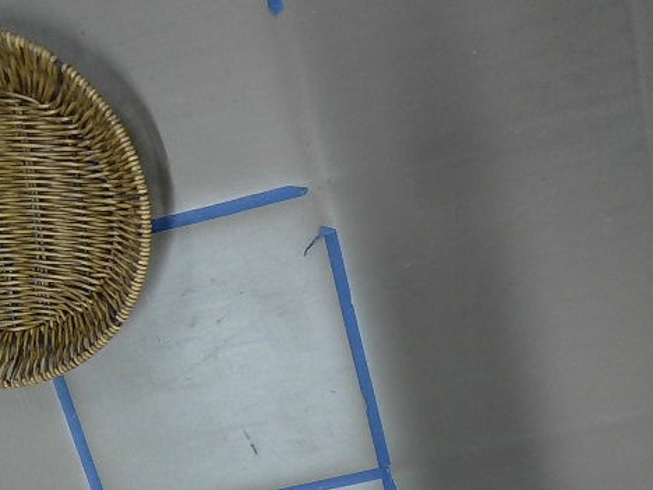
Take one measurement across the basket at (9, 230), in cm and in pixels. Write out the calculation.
Actual size ≈ 24.4 cm
Edge pixels: (9, 34), (9, 385)
Size in pixels = 385 - 34 = 351 px
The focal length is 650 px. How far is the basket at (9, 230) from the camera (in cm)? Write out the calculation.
Distance = focal length × actual size / size in pixels = 650 × 24.4 / 351 = 45.2 cm
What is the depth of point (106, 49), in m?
0.453
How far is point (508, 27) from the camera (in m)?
0.449
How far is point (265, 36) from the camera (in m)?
0.451
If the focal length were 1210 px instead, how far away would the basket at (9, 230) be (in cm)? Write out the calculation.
Distance = focal length × actual size / size in pixels = 1210 × 24.4 / 351 = 84.1 cm
